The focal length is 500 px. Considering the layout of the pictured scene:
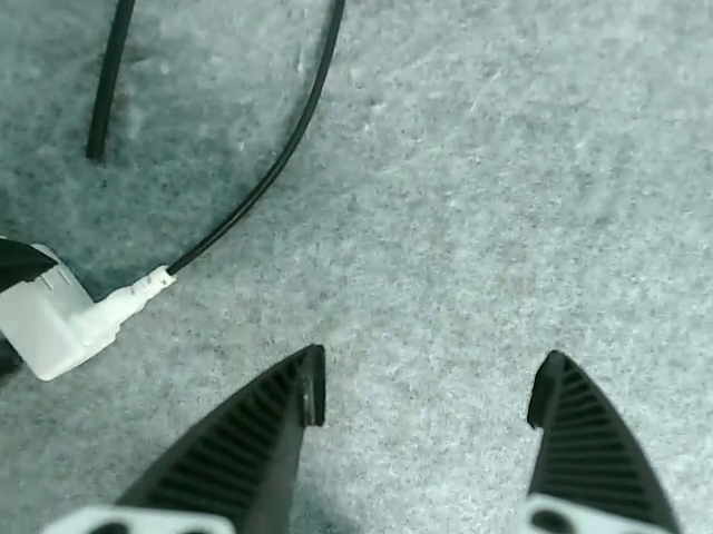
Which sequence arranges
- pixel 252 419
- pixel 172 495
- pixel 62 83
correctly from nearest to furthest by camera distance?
pixel 172 495, pixel 252 419, pixel 62 83

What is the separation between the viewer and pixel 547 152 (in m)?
0.20

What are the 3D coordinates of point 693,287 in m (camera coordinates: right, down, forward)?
(0.132, 0.008, 0.206)

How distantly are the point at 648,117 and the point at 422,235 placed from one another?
3.98 inches

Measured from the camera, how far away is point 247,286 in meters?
0.20

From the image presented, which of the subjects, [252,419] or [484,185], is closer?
[252,419]

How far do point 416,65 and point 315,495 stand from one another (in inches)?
7.11

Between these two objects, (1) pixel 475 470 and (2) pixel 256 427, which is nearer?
(2) pixel 256 427

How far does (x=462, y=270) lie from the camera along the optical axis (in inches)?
8.00

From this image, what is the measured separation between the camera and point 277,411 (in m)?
0.10

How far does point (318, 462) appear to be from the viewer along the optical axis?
21.1 centimetres

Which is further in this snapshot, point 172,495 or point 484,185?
point 484,185

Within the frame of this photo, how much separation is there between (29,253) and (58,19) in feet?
0.32

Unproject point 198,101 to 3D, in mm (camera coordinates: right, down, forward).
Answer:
(-67, -65, 196)

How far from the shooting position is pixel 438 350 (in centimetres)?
20.6

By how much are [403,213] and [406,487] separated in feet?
0.38

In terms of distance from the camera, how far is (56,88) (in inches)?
7.69

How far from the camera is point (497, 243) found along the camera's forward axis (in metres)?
0.20

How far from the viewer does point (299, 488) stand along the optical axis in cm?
21.2

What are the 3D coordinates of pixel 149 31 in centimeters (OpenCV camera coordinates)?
(-8.5, -9.1, 19.4)

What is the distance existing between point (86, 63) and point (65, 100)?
0.054 ft

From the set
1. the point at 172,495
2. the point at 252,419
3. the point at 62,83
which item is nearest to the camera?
the point at 172,495

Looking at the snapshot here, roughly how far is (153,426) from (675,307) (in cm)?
22.0
